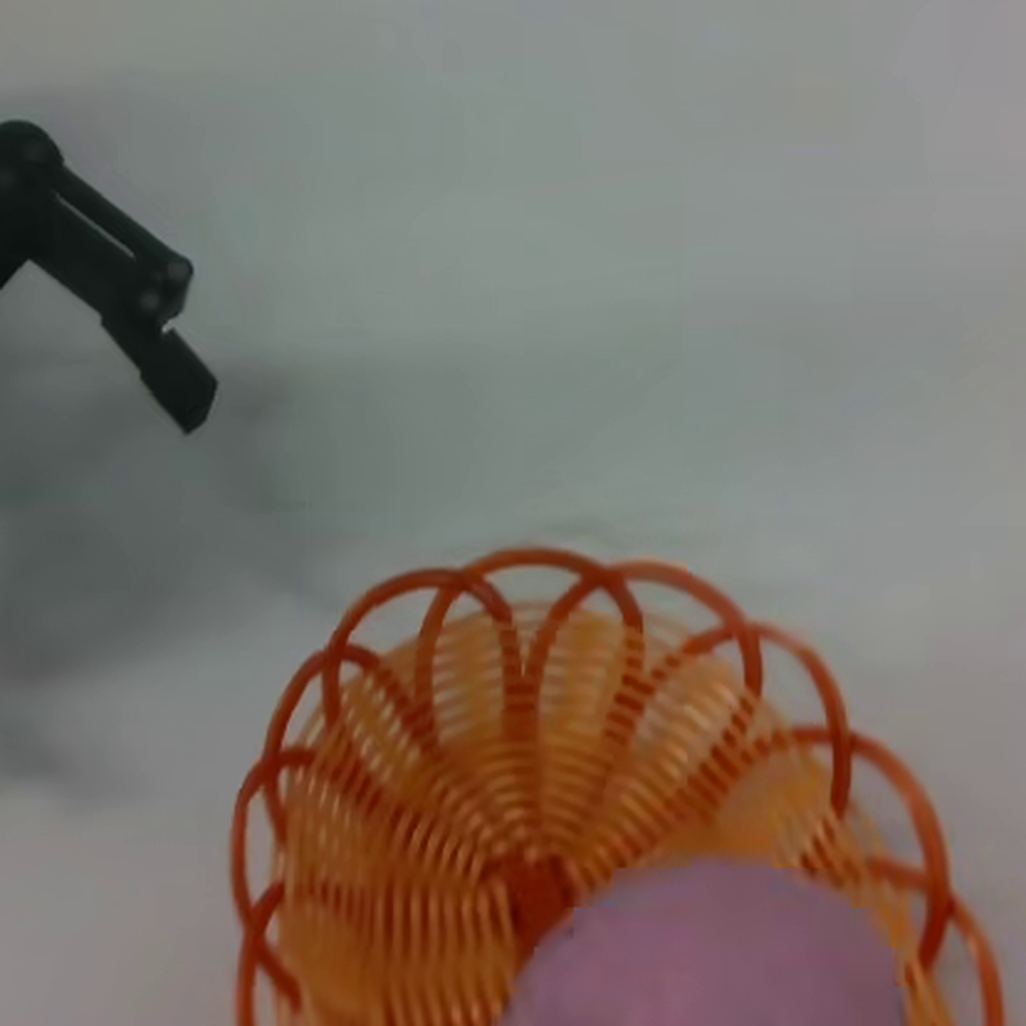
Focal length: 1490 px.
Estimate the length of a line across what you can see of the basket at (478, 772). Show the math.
True size ≈ 12.1 cm
Opposite edges: (243, 787), (920, 787)
Size in the image = 920 - 243 = 677 px
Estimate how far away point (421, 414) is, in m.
0.389
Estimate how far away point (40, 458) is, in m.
0.382
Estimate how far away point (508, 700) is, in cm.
31.1
